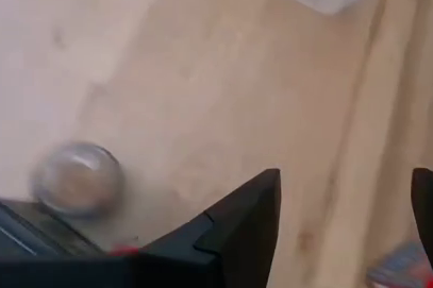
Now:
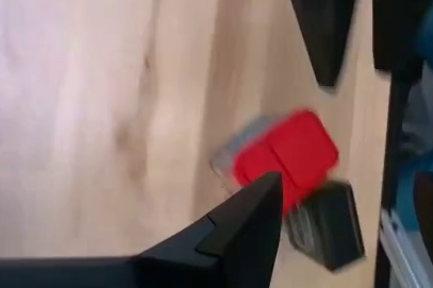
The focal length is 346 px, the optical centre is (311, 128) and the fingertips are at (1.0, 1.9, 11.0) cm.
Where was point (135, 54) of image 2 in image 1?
[324, 171]
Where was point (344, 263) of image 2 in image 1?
out of view
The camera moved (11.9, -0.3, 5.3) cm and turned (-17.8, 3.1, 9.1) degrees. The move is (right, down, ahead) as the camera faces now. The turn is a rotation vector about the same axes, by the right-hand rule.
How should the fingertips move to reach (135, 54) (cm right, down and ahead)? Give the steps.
Match in image 1: (324, 171)
Lens distortion: small
Corrected for the turn = (324, 171) rotated by (17.8, -3.1, -9.1) degrees = (303, 62)
Parallax in x = 303 - 135 = 168 px
Pixels from centre = 303 - 311 = -8 px
Depth = (focal length * move right - pixels from centre * move ahead) / parallax = (346 * 11.9 - (-8) * 5.3) / 168 = (4117.4 - (-42.4)) / 168 = 4159.8 / 168 = 24.8 cm
Right of the camera = (x - centre x) * depth / focal length = (135 - 311) * 24.8 / 346 = -12.6 cm
Down from the camera = (y - centre y) * depth / focal length = (54 - 128) * 24.8 / 346 = -5.3 cm
Offset = (right, down, depth) - fingertips = (-12.6, -5.3, 24.8) - (1.0, 1.9, 11.0) = (-13.6, -7.2, 13.8) cm
Between the fingers? no
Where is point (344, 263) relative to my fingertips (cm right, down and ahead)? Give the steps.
Match in image 1: out of view, so can't triangulate
Depth by eye: about 23.2 cm
Right of the camera = (x - centre x) * depth / focal length = (344 - 311) * 23.2 / 346 = 2.2 cm
Down from the camera = (y - centre y) * depth / focal length = (263 - 128) * 23.2 / 346 = 9.1 cm
Offset = (right, down, depth) - fingertips = (2.2, 9.1, 23.2) - (1.0, 1.9, 11.0) = (1.2, 7.2, 12.2) cm
Between the fingers? no
